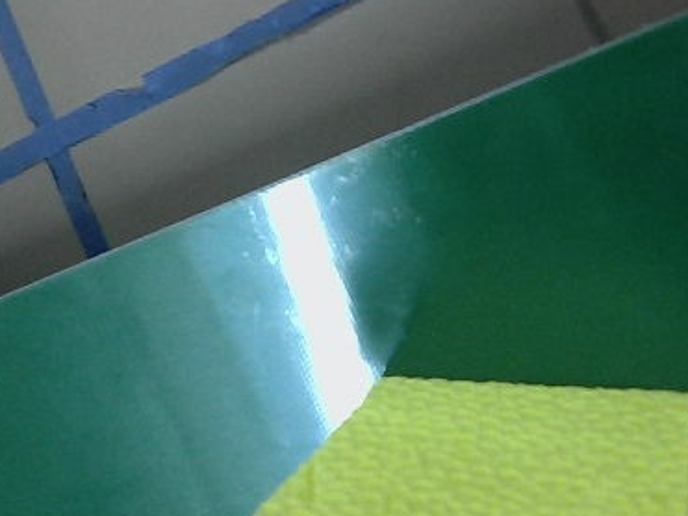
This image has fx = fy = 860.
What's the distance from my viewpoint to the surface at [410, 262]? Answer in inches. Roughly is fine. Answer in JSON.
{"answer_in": 6}
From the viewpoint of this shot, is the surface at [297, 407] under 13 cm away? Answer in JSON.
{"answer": false}
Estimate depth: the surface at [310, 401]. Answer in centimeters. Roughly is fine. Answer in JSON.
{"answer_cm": 18}
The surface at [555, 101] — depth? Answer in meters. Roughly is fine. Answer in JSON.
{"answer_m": 0.15}
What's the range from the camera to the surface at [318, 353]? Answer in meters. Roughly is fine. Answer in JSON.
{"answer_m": 0.18}
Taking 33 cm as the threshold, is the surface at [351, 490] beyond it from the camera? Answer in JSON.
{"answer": false}
